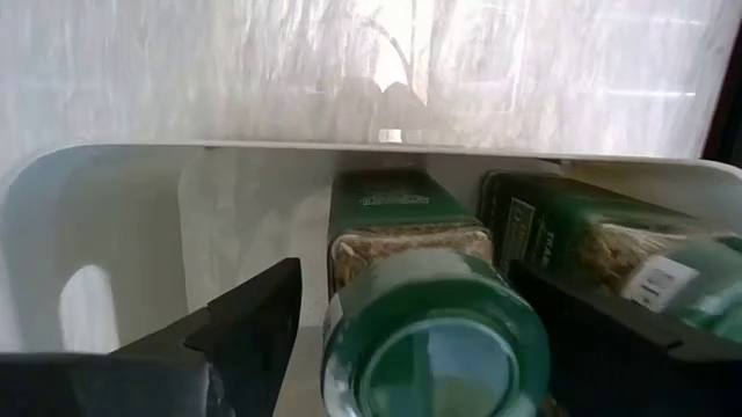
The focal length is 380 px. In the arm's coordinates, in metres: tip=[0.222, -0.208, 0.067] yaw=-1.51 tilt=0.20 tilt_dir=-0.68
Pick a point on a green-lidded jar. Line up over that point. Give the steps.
Green-lidded jar: pixel (435, 336)
Spot straight below the gripper: (408, 274)
Gap right in the image: about -0.005 m, after correcting for the viewing angle (in raw pixels, the point is right of the landing spot)
Gap up in the image: about 0.004 m
Image right, in the arm's axes = (cos(yaw), sin(yaw)) = (cos(-1.51), sin(-1.51)) = (0.061, -0.998)
Image up, in the arm's axes = (-sin(yaw), cos(yaw)) = (0.998, 0.061)
Move = gap right * image right + gap up * image up = -0.005 * (0.061, -0.998) + 0.004 * (0.998, 0.061) = (0.004, 0.005) m
New position = tip + move = (0.222, -0.208) + (0.004, 0.005) = (0.226, -0.203) m
Distance to move = sqrt(0.004^2 + 0.005^2) = 0.006 m
Lined up before the move (within 0.02 m)? 0.006 < 0.02, so yes
